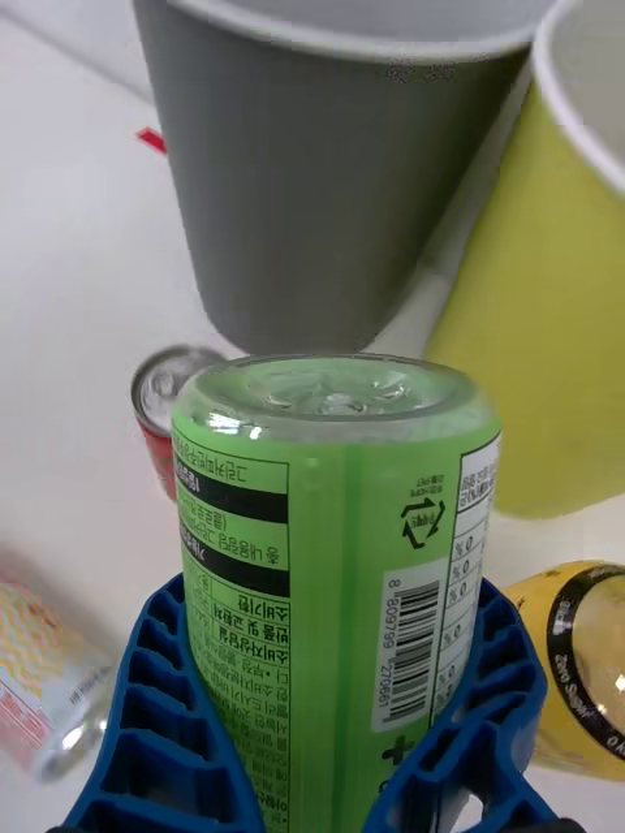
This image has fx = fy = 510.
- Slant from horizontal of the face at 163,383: 4°
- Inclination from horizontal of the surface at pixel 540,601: 74°
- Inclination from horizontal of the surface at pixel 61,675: 21°
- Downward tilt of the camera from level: 60°
